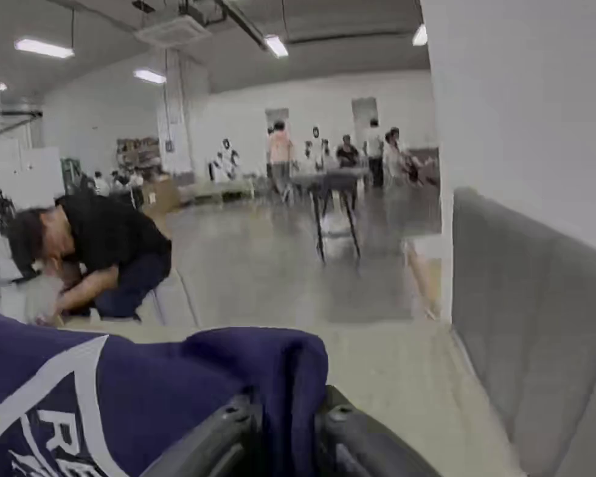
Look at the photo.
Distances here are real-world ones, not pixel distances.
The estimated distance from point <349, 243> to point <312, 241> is 2.7 ft.
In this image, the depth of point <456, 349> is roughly 2.6 ft.
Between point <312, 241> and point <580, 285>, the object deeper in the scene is point <312, 241>.
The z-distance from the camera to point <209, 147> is 27.9 ft.
